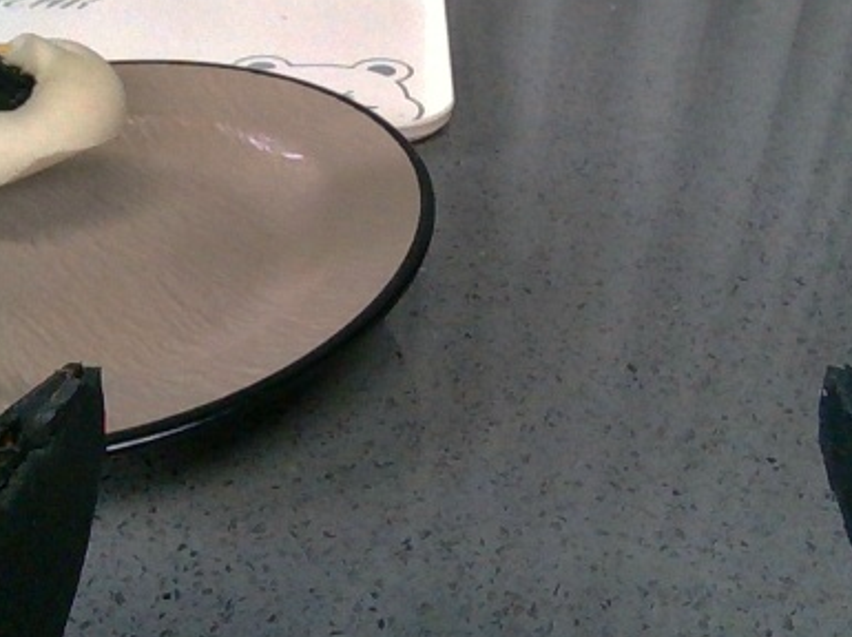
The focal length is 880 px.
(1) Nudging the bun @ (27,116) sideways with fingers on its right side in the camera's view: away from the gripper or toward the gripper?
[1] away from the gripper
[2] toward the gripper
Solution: [1] away from the gripper
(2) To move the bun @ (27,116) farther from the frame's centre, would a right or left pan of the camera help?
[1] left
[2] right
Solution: [2] right
